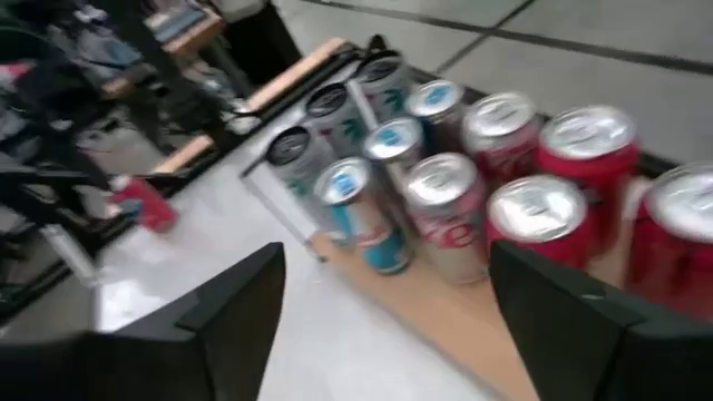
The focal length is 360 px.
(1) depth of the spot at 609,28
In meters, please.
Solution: ~1.784m
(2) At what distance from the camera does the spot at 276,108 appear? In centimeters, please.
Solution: ~84.0cm
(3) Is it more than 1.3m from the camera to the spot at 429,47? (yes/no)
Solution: yes
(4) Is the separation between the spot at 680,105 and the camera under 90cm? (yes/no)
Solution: no
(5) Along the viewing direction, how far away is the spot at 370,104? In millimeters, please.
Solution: ~392mm
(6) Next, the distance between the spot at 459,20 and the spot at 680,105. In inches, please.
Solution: ~54.3in
